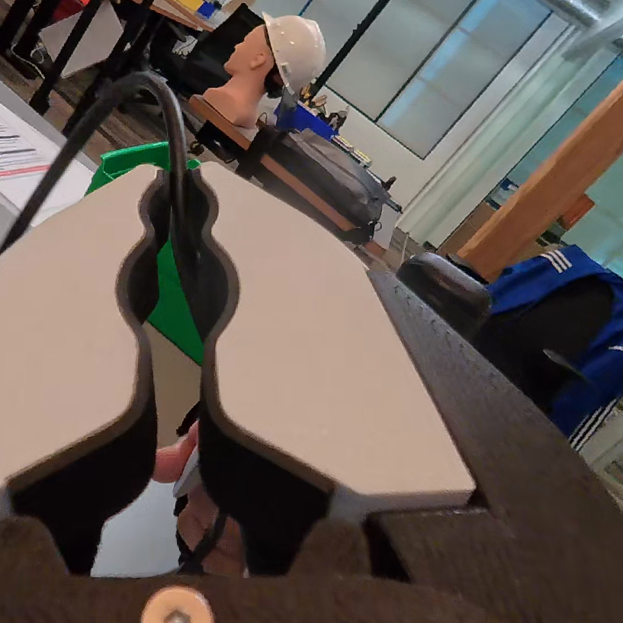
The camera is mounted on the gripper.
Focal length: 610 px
Which of the point at (596, 36) and the point at (122, 386) is at the greater distance from the camera?
[A] the point at (596, 36)
[B] the point at (122, 386)
[A] the point at (596, 36)

Report the depth value at the point at (23, 226).
[A] 46.0 cm
[B] 14.6 cm
[C] 8.3 cm
[D] 26.0 cm
[D] 26.0 cm

What distance is the point at (147, 540) from the camera at?
[A] 38.5 cm
[B] 25.7 cm
[C] 17.1 cm
[D] 11.4 cm
[A] 38.5 cm

Ranking the point at (522, 540) and the point at (174, 523) by distance from the camera, which comes out farther?
[A] the point at (522, 540)
[B] the point at (174, 523)
[B] the point at (174, 523)

Camera distance of the point at (36, 402)?
[A] 7.1 cm
[B] 14.8 cm
[A] 7.1 cm

